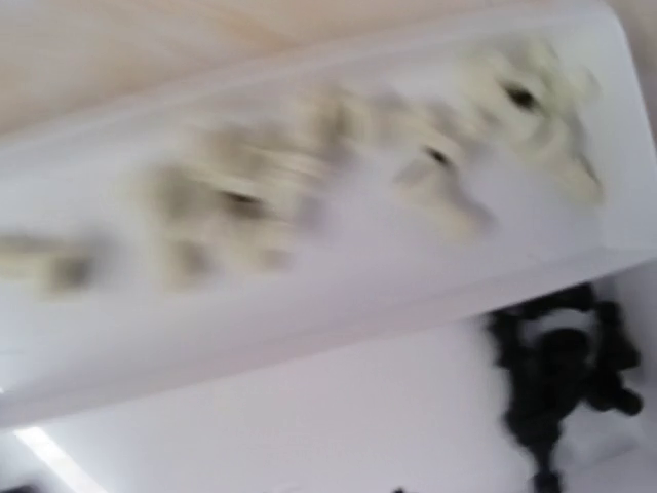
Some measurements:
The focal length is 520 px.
Query: Find the real distance, not the image one, between pixel x=176, y=238 and pixel x=376, y=130. Use mm.
Result: 69 mm
Query: Find the real distance, not the image one, between pixel x=464, y=244 and pixel x=480, y=351. Use mm.
Result: 36 mm
Query: Find the real distance, not the image one, between pixel x=459, y=82 and pixel x=111, y=58. Use mm.
Result: 114 mm
